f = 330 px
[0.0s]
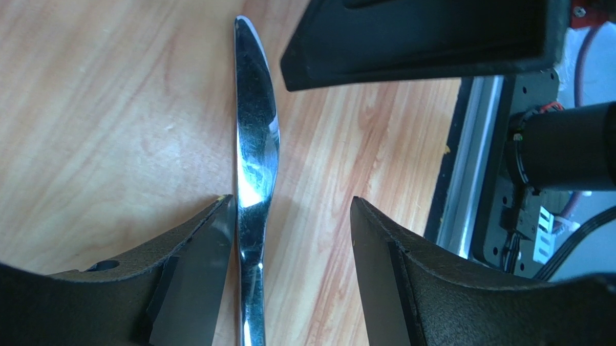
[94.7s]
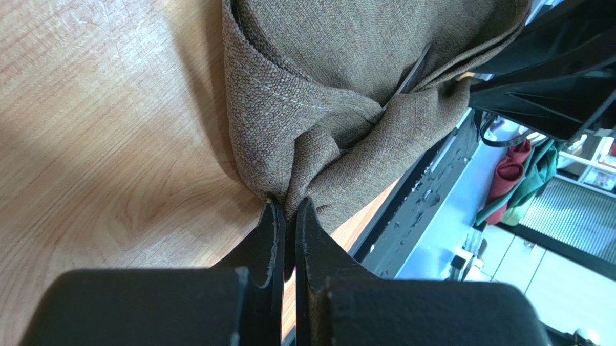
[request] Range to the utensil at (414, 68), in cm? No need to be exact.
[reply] 20 centimeters
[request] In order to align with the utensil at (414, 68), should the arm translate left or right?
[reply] right
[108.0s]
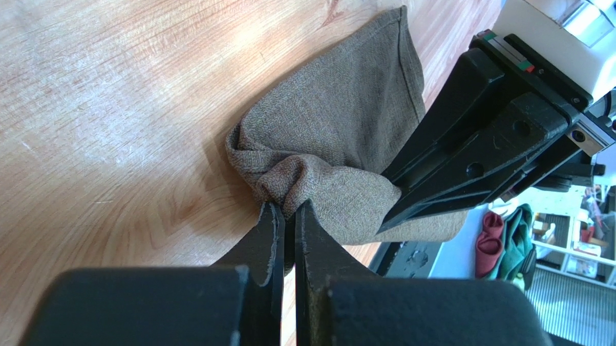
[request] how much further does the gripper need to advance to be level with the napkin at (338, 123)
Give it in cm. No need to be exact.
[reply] 6 centimeters
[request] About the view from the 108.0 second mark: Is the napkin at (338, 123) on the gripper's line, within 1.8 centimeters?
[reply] no
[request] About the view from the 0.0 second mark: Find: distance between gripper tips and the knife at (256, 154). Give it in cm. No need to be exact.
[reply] 3 centimeters
